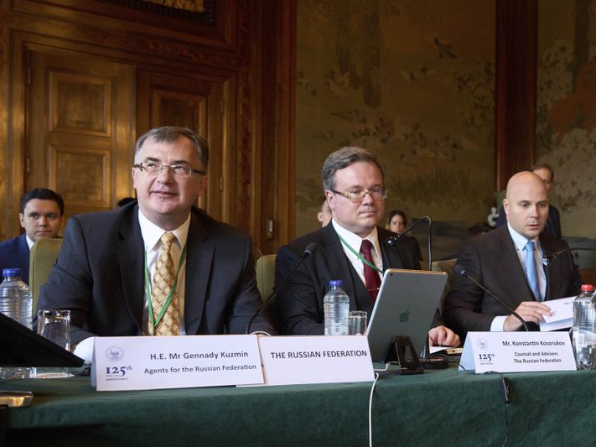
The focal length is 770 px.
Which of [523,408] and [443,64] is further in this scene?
[443,64]

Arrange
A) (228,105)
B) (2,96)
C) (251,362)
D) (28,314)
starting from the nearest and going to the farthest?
(251,362) < (28,314) < (2,96) < (228,105)

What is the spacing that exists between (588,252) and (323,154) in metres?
3.05

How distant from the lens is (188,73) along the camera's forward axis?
22.7 feet

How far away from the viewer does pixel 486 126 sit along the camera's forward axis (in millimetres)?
8960

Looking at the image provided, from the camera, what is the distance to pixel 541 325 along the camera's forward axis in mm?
2933

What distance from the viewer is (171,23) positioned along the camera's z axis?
6.77 meters

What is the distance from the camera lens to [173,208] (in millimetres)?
2590

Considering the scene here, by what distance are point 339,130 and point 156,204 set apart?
5.42 meters

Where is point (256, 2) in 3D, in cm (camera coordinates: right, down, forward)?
(-40, -209, 729)

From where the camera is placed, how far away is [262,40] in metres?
7.34

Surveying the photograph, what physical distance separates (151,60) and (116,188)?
3.79ft

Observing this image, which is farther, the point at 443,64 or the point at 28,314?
the point at 443,64

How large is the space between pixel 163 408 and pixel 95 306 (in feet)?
3.49

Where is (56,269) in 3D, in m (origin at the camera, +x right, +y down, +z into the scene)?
(-0.79, 0.15, 2.52)

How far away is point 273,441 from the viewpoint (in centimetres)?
163

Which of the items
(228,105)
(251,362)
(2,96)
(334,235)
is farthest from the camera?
(228,105)

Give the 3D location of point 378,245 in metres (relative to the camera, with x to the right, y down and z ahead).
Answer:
(0.33, 0.09, 3.21)

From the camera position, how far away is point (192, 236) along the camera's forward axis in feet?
8.93

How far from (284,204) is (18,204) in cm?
246

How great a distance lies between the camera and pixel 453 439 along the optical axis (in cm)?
190

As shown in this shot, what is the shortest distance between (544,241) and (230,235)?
5.42ft

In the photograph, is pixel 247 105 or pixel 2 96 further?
pixel 247 105
